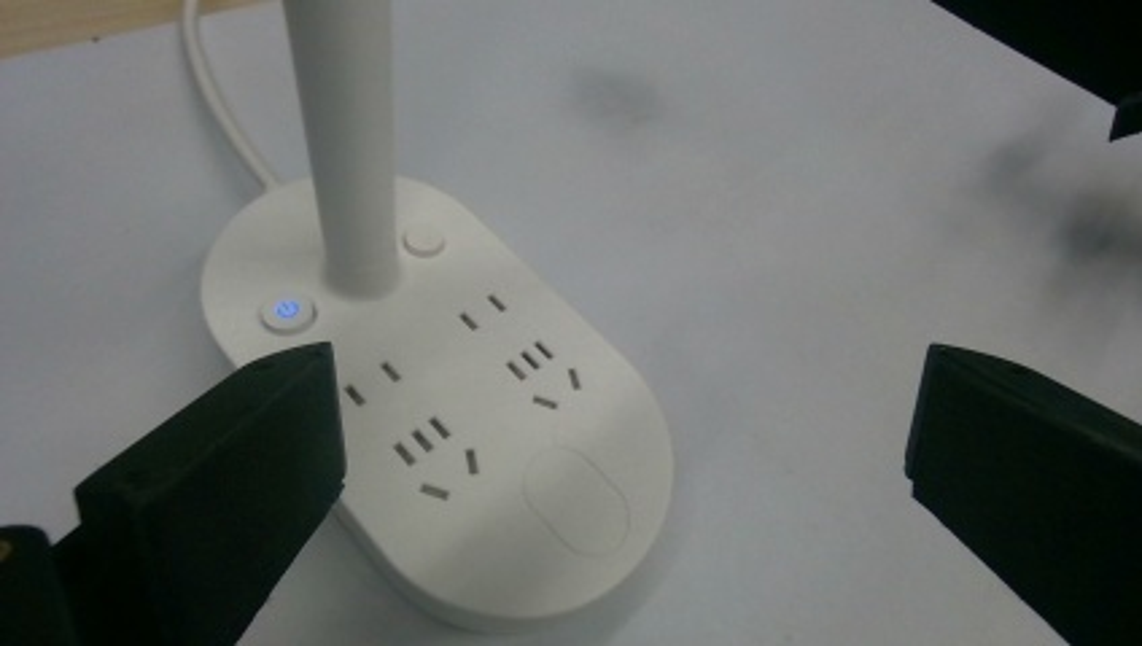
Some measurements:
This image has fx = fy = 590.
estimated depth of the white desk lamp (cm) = 17.3
